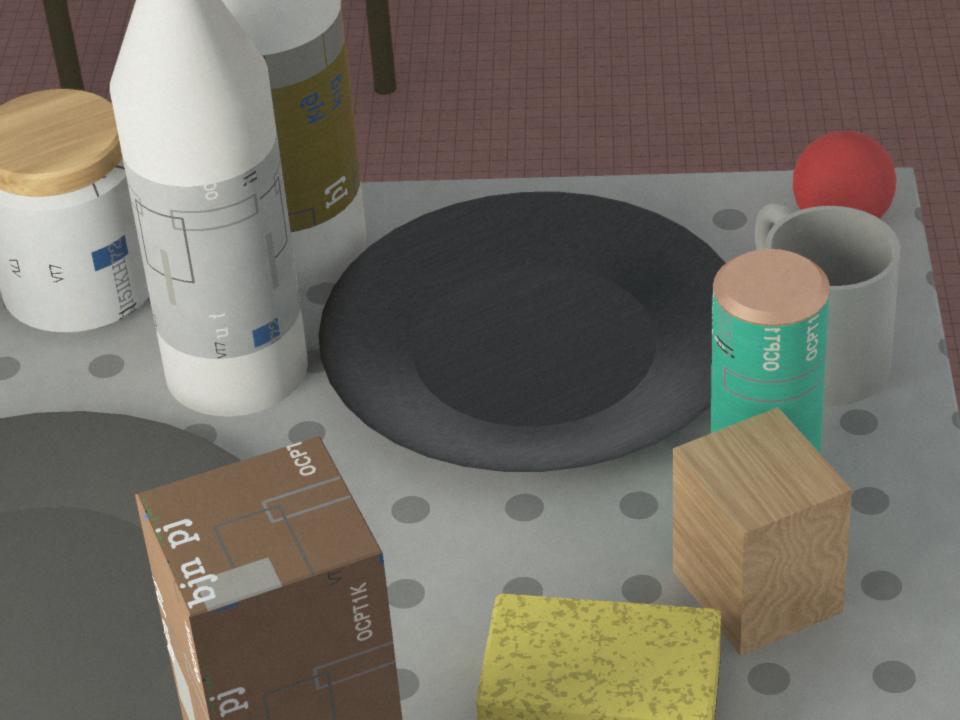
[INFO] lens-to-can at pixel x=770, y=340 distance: 1.053 m.
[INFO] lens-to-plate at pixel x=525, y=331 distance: 1.246 m.
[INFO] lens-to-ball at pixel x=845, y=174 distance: 1.260 m.
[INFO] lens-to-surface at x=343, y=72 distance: 1.232 m.
